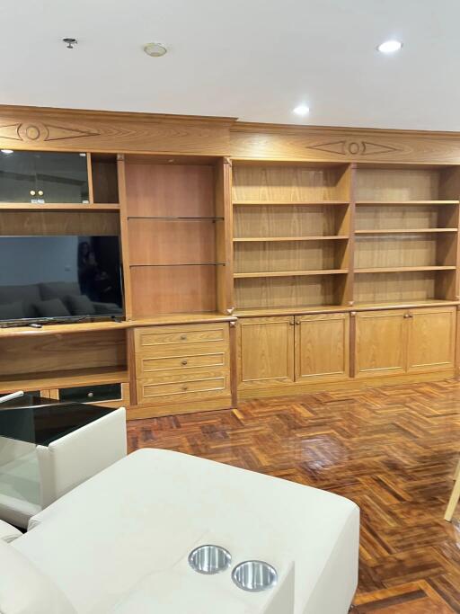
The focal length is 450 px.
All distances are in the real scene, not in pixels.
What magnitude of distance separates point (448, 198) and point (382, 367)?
1.78 meters

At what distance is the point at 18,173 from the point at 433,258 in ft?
12.6

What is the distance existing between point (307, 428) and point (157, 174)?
93.1 inches

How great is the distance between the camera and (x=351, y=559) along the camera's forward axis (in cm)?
154

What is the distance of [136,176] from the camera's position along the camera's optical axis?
3748mm

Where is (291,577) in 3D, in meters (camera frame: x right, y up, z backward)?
(0.14, -0.61, -1.03)

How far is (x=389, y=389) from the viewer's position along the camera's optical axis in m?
4.16

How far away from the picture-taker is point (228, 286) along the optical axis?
12.2 ft

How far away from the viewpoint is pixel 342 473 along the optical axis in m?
2.61

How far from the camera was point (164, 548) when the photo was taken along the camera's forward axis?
130 centimetres

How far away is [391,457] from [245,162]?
8.31 ft

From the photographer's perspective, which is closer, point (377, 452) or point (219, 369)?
point (377, 452)

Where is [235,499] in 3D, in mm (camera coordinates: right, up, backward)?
(21, -676, -1595)

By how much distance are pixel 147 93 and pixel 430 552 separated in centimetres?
292

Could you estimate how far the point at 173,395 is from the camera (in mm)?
3596

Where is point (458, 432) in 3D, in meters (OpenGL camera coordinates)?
(1.59, -0.87, -3.15)

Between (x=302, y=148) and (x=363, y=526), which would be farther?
(x=302, y=148)

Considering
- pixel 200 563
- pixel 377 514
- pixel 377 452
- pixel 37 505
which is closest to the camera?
pixel 200 563

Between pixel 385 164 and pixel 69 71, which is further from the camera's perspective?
pixel 385 164

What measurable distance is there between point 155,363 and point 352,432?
155cm

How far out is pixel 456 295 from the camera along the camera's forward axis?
435cm

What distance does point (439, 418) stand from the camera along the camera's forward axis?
3434 millimetres

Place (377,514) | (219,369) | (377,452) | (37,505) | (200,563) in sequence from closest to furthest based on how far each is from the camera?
(200,563) < (37,505) < (377,514) < (377,452) < (219,369)
